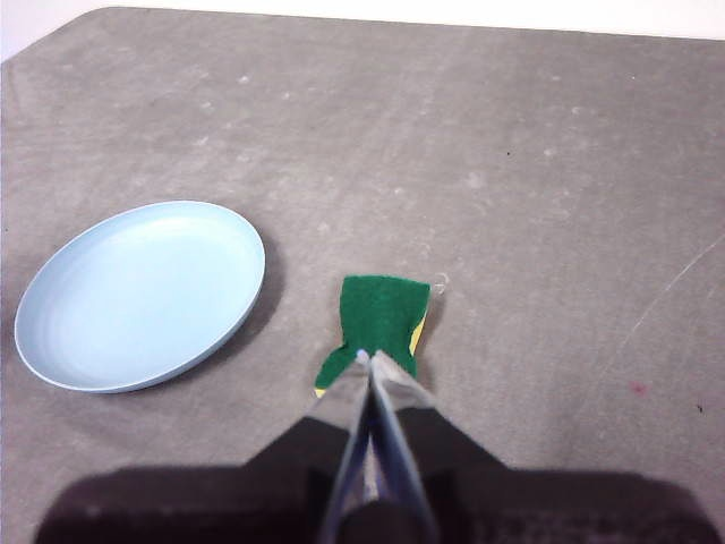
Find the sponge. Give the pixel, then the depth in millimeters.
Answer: [381, 326], 358 mm
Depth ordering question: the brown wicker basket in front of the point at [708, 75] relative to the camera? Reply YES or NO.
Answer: I'd need a view that shows the brown wicker basket, and this one doesn't.
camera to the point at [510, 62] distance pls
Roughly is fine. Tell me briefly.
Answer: 657 mm, roughly.
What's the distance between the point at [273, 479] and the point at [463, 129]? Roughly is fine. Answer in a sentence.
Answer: My estimate is 554 mm.
